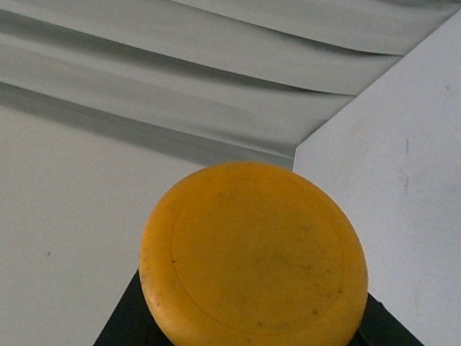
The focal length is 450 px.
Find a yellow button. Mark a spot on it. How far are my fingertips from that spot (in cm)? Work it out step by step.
Where the fingertips would meet: at (214, 250), depth: about 10.0 cm
Yellow button: at (254, 271), depth: about 7.0 cm
Ahead = object depth - fingertip depth = 7.0 - 10.0 = -3.0 cm
Right of the fingertips: about 0.4 cm
Down from the fingertips: about -0.4 cm
Straight-line distance = sqrt(ahead^2 + right^2 + down^2) = sqrt((-3.0)^2 + 0.4^2 + (-0.4)^2) = 3.1 cm
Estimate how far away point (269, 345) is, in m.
0.06
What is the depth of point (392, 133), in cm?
56.8
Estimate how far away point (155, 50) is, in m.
0.64
